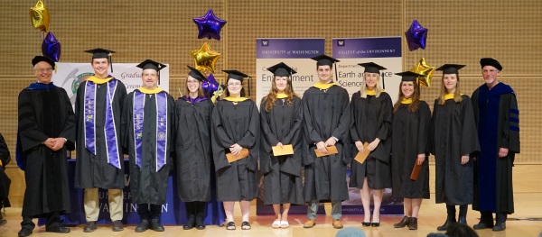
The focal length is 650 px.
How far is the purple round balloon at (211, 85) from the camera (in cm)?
744.5
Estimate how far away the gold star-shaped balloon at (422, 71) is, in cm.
727.7
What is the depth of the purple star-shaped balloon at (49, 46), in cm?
720.7
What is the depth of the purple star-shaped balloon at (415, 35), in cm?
732.4
